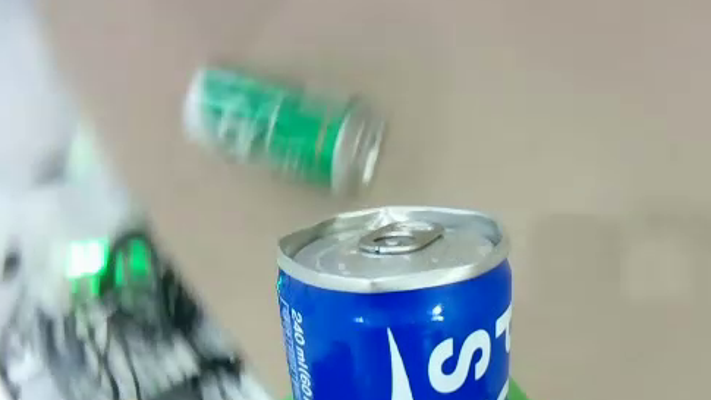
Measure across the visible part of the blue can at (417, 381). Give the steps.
True size ~ 4.4 cm
Opposite edges: (292, 381), (507, 381)
Size in the image = 507 - 292 = 215 px
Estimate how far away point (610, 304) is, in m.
0.280
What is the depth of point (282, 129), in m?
0.314
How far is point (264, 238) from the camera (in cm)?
37.4
